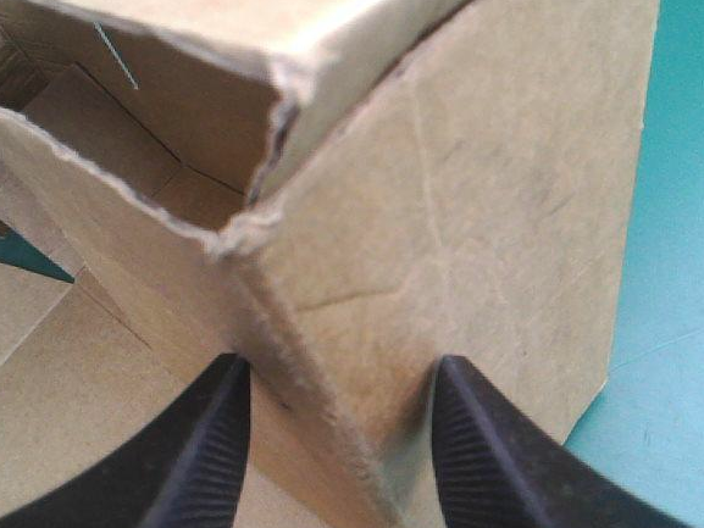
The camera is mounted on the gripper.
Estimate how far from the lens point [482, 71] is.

Point [482, 71] sits about 9.0cm away.

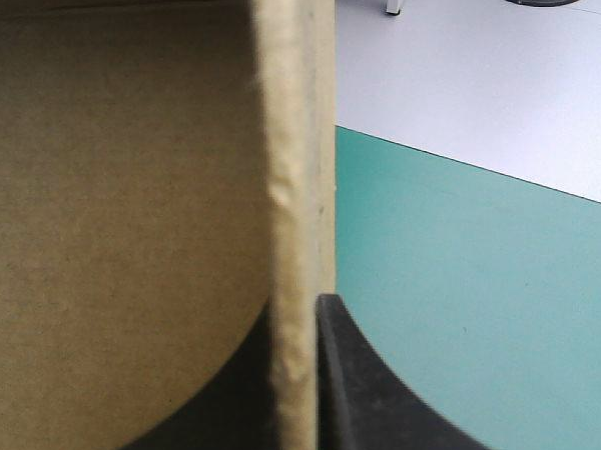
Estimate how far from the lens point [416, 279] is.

Point [416, 279] sits about 55.5cm away.

